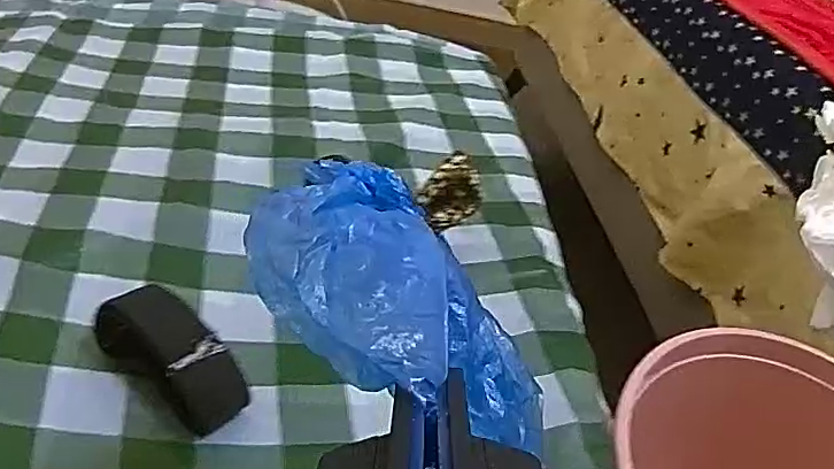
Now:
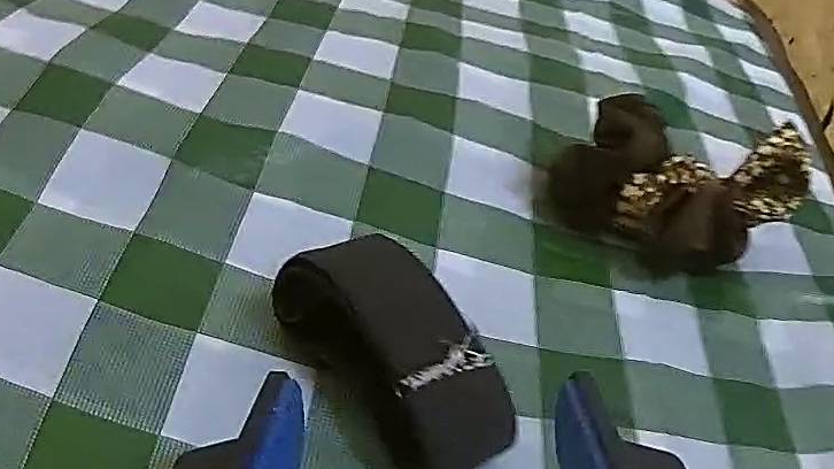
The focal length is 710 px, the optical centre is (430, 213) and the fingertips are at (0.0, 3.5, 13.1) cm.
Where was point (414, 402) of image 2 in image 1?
[178, 379]
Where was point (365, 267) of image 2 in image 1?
[144, 304]
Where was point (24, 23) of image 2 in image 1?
out of view
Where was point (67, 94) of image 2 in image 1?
out of view
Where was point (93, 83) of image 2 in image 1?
out of view
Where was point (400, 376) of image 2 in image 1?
[168, 364]
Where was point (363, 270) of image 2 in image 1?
[143, 307]
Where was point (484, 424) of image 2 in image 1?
[227, 389]
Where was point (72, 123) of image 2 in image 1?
out of view
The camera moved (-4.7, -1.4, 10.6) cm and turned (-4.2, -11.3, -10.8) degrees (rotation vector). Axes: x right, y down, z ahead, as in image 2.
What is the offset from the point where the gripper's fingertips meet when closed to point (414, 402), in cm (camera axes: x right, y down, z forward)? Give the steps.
Match in image 1: (178, 379)
Lens distortion: noticeable, but triangulation still works here
Corrected for the turn = (178, 379) rotated by (4.2, 11.3, 10.8) degrees = (309, 284)
Parallax in y = 284 − 402 = -118 px
Pixels from centre = 284 − 213 = 71 px
Depth = (focal length × move down − pixels from centre × move ahead) / parallax = (710 × (-1.4) − 71 × 10.6) / (-118) = (-994 − 752.6) / (-118) = -1746.6 / (-118) = 14.8 cm
Right of the camera ≈ -0.3 cm
Down from the camera ≈ 4.1 cm
From the fingertips = (right, down, depth) − fingertips = (-0.3, 4.1, 14.8) − (0.0, 3.5, 13.1) = (-0.3, 0.6, 1.7) cm
Between the fingers? no
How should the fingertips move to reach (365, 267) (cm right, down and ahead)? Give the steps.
Match in image 1: (144, 304)
Lens distortion: too large to triangulate
Depth by eye ≈ 17.2 cm
Right of the camera = (x − centre x) × depth / focal length = (365 − 430) × 17.2 / 710 = -1.6 cm
Down from the camera = (y − centre y) × depth / focal length = (267 − 213) × 17.2 / 710 = 1.3 cm
From the fingertips = (right, down, depth) − fingertips = (-1.6, 1.3, 17.2) − (0.0, 3.5, 13.1) = (-1.6, -2.2, 4.1) cm
Between the fingers? no
